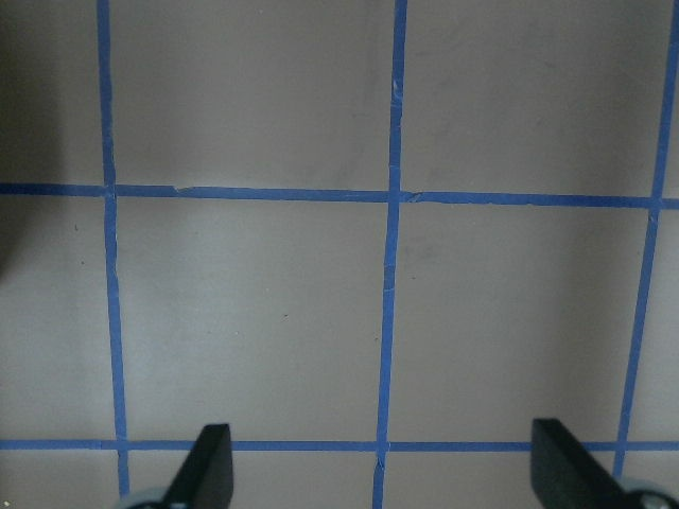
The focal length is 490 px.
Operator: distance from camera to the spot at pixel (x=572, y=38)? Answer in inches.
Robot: Maybe 16.4 inches.
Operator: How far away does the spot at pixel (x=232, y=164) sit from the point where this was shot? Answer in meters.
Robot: That's 0.423 meters.
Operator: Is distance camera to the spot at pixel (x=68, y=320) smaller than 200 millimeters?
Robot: No.
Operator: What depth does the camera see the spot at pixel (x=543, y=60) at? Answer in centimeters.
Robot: Roughly 41.9 centimeters from the viewpoint.
